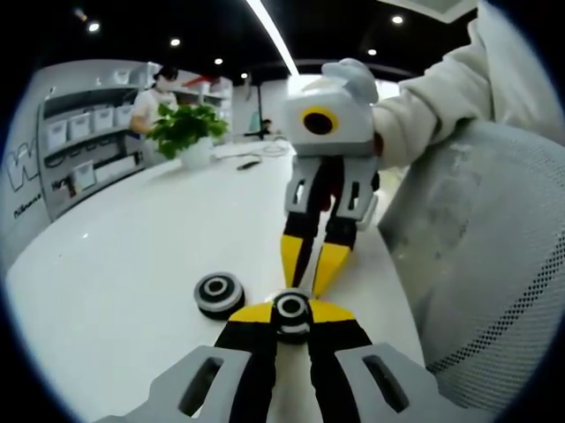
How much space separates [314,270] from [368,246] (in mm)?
79

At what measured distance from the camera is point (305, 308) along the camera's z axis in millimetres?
121

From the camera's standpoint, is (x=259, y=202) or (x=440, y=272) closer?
(x=440, y=272)

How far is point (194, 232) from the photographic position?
0.256 m

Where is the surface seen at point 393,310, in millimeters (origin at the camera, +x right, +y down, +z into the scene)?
(91, 81, 128)

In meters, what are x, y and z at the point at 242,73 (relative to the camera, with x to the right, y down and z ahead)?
(-1.273, -3.999, 4.010)

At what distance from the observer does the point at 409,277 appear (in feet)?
0.658

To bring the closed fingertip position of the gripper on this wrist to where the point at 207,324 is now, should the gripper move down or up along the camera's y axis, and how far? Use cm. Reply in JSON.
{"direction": "down", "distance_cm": 3.0}

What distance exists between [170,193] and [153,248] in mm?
276

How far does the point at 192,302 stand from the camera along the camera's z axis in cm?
14.3

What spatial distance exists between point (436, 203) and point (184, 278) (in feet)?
1.018

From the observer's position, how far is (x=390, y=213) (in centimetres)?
25.0

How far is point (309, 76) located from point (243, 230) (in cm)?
568.9

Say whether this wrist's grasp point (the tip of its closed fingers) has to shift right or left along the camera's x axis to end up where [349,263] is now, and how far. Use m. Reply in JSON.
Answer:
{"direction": "right", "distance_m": 0.062}

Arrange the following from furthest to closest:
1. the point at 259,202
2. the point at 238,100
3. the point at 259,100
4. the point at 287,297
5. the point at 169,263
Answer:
the point at 238,100
the point at 259,100
the point at 259,202
the point at 169,263
the point at 287,297

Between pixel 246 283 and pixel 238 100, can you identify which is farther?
pixel 238 100

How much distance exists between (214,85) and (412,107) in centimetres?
461.4

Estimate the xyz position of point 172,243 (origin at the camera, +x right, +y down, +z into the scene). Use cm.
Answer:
(-16.3, 3.8, 22.9)

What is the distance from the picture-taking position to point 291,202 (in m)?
0.173

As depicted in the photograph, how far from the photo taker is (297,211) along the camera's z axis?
0.167 metres

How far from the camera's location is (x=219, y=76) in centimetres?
333.4

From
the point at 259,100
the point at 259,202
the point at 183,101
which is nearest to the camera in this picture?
the point at 259,202

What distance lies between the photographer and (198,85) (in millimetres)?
2647

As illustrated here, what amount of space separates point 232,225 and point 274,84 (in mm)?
5645

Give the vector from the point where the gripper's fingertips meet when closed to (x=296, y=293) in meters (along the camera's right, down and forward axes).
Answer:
(0.003, 0.001, 0.022)

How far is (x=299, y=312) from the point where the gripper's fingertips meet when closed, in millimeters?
9

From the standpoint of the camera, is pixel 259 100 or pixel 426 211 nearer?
pixel 426 211
